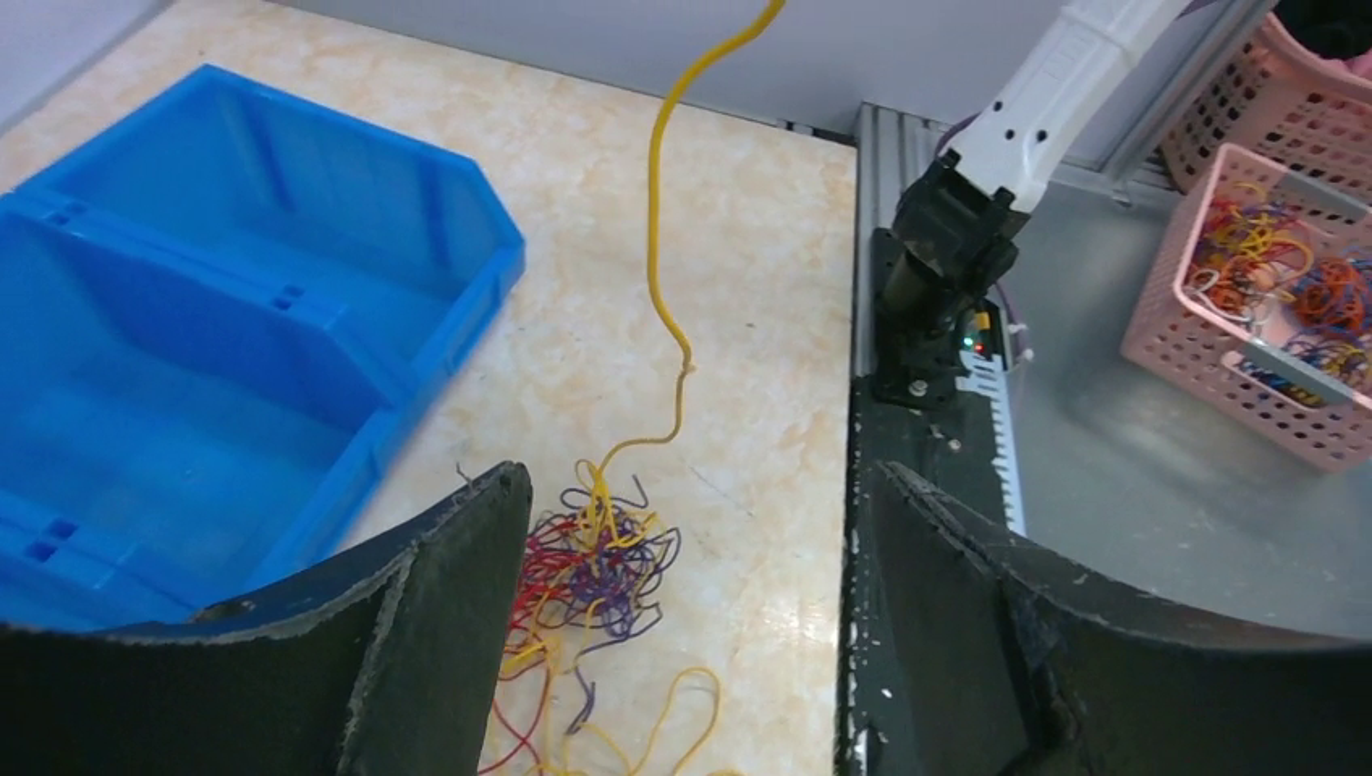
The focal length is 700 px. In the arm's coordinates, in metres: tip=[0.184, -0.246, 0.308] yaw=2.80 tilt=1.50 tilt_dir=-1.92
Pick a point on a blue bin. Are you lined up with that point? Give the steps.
Blue bin: pixel (240, 327)
Spot straight below the gripper: (633, 733)
Error right in the image ≈ -0.242 m
Error up in the image ≈ 0.190 m
Image right, in the arm's axes = (cos(yaw), sin(yaw)) = (cos(2.80), sin(2.80)) = (-0.942, 0.335)
Image up, in the arm's axes = (-sin(yaw), cos(yaw)) = (-0.335, -0.942)
Move = error right × image right + error up × image up = -0.242 × (-0.942, 0.335) + 0.190 × (-0.335, -0.942) = (0.164, -0.260) m
New position = tip + move = (0.184, -0.246) + (0.164, -0.260) = (0.348, -0.506) m
Length of the move = √(0.164² + (-0.260)²) = 0.307 m
Lined up (within 0.02 m)? 0.307 ≥ 0.02, so no
